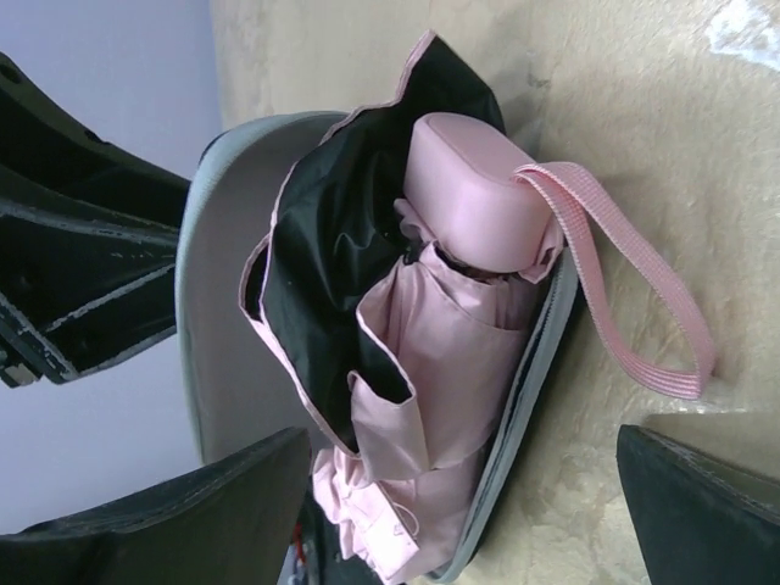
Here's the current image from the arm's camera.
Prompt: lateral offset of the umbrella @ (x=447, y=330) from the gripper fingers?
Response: Left by 0.3 centimeters

